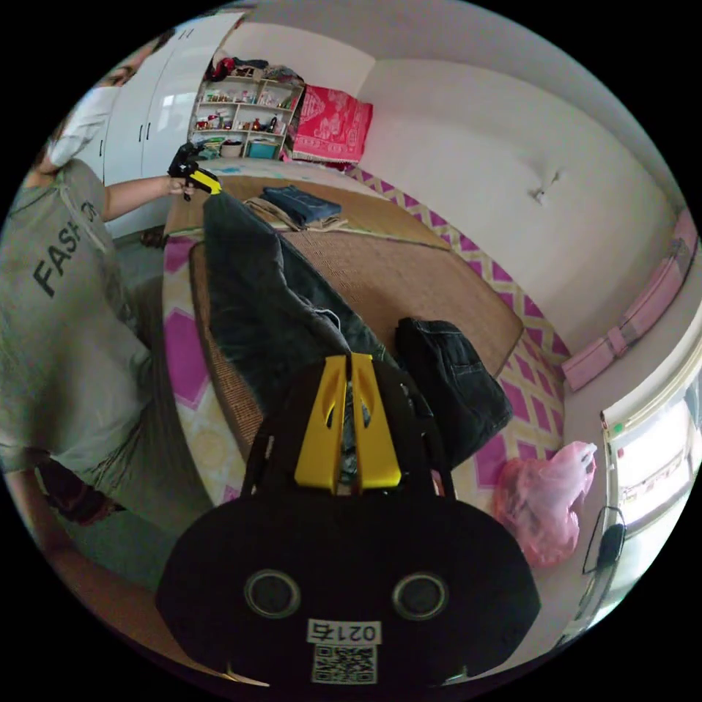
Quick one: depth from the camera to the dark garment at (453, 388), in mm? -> It's roughly 419 mm from the lens.
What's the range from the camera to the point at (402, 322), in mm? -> About 555 mm from the camera.
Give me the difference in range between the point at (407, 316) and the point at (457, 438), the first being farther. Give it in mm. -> Looks like 319 mm.
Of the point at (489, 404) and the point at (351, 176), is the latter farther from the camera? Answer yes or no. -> yes
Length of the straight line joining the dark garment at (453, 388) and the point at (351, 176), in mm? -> About 2871 mm, straight-line.
